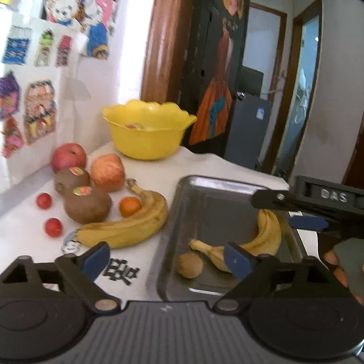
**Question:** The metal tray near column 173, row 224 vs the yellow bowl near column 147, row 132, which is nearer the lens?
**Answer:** the metal tray

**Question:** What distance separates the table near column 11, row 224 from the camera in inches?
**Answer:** 8.4 inches

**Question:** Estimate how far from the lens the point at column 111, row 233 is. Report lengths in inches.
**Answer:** 8.6 inches

